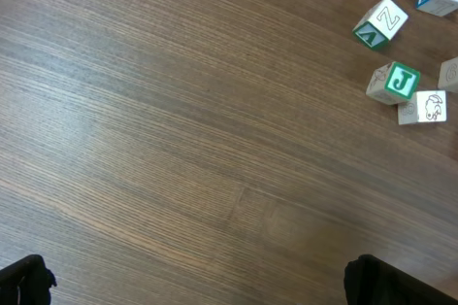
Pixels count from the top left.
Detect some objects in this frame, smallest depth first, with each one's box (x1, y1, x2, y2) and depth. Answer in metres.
1. wooden alphabet block: [366, 62, 420, 105], 0.305 m
2. wooden alphabet block: [398, 90, 446, 125], 0.308 m

